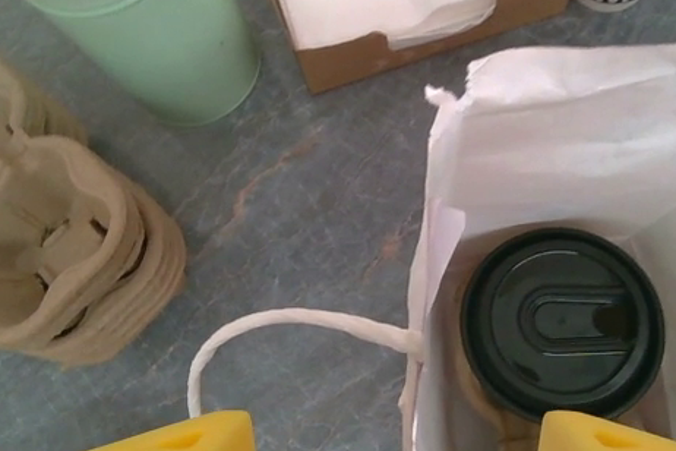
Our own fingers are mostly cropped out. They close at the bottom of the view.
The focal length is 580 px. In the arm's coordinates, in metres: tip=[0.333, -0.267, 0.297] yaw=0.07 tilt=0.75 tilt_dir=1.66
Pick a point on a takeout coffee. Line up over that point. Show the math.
Takeout coffee: at (564, 322)
Spot straight below the gripper: (412, 414)
Gap right in the picture ~ 0.068 m
Gap up in the picture ~ 0.037 m
Picture right, in the arm's axes = (cos(yaw), sin(yaw)) = (cos(0.07), sin(0.07)) = (0.998, 0.070)
Picture up, in the arm's axes = (-sin(yaw), cos(yaw)) = (-0.070, 0.998)
Move = gap right * picture right + gap up * picture up = 0.068 * (0.998, 0.070) + 0.037 * (-0.070, 0.998) = (0.065, 0.042) m
Goal = tip + move = (0.333, -0.267) + (0.065, 0.042) = (0.398, -0.225) m
Distance to move = sqrt(0.065**2 + 0.042**2) = 0.077 m
Already lined up (within 0.02 m)? 0.077 >= 0.02, so no
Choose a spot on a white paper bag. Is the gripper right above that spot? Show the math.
White paper bag: at (629, 122)
Spot straight below the gripper: (412, 414)
Gap right in the picture ~ 0.070 m
Gap up in the picture ~ 0.085 m
Picture right, in the arm's axes = (cos(yaw), sin(yaw)) = (cos(0.07), sin(0.07)) = (0.998, 0.070)
Picture up, in the arm's axes = (-sin(yaw), cos(yaw)) = (-0.070, 0.998)
Move = gap right * picture right + gap up * picture up = 0.070 * (0.998, 0.070) + 0.085 * (-0.070, 0.998) = (0.064, 0.090) m
Goal = tip + move = (0.333, -0.267) + (0.064, 0.090) = (0.397, -0.177) m
Distance to move = sqrt(0.064**2 + 0.090**2) = 0.110 m
Lined up (within 0.02 m)? 0.110 >= 0.02, so no
